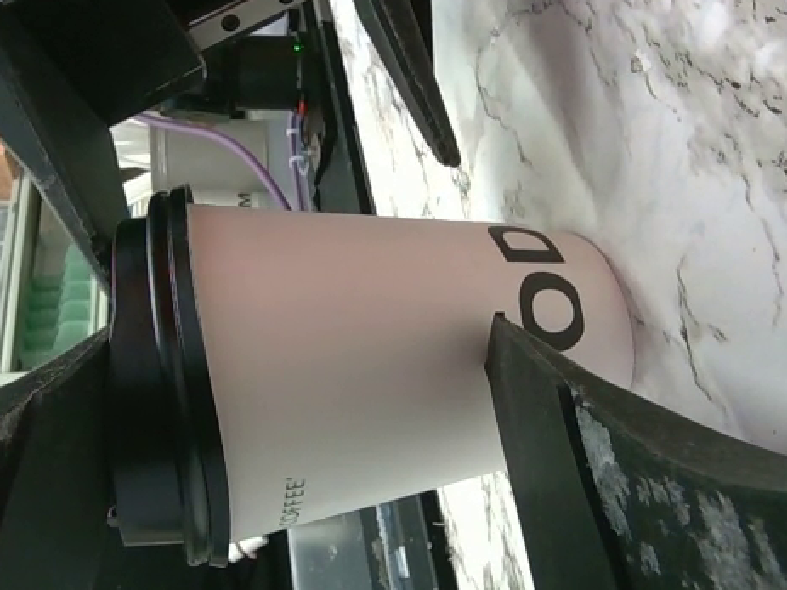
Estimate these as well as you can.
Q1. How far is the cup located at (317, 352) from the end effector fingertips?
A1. 14 mm

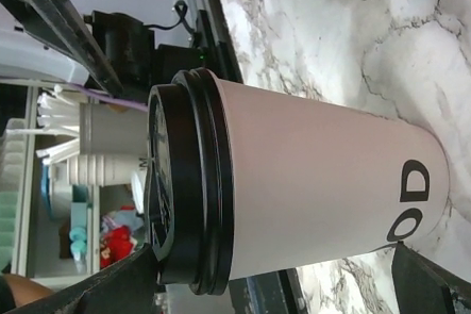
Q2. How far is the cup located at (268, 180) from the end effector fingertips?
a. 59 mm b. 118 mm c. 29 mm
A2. c

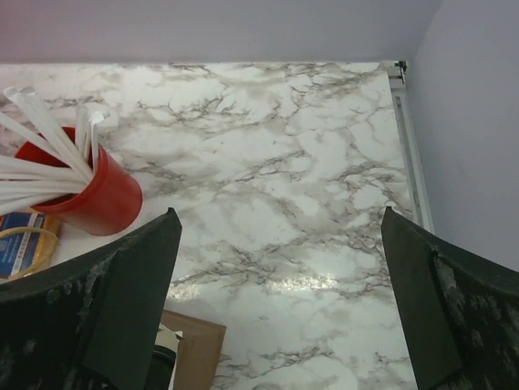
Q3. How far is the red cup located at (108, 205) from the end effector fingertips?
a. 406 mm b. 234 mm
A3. a

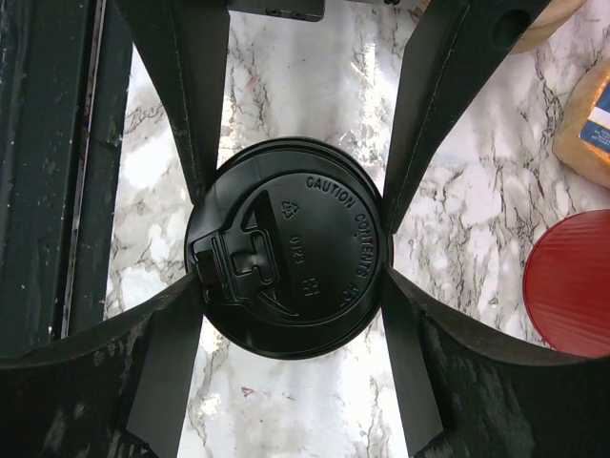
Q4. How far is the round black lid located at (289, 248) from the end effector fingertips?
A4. 14 mm

